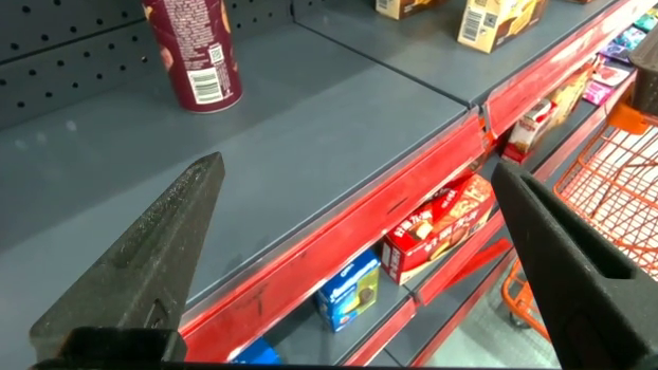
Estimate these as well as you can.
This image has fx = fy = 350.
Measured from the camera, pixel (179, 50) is 0.295 meters away.
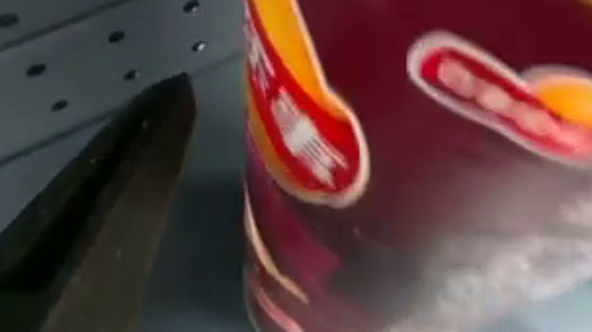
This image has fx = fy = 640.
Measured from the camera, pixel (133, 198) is 0.102 meters away.
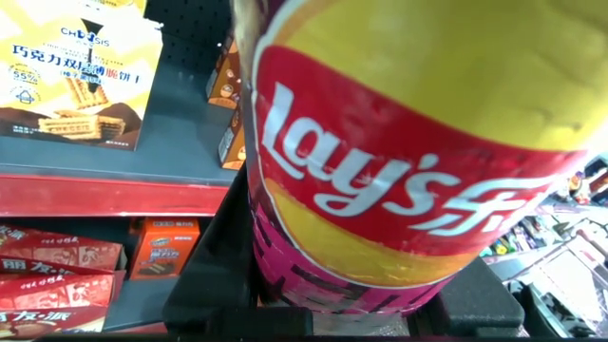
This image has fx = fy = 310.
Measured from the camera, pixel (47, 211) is 0.304 meters away.
